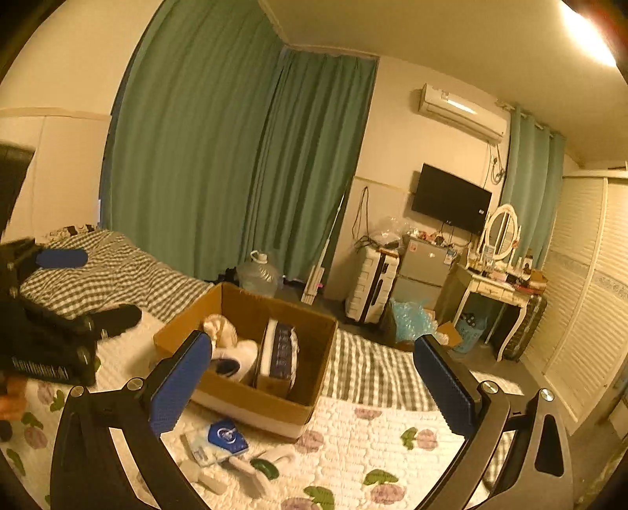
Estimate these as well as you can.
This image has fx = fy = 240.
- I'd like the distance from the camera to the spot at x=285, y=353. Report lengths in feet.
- It's roughly 1 ft from the lens.
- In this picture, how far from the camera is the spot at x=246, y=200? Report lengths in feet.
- It's 7 ft away.
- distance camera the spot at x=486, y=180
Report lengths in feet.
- Maybe 6 ft.
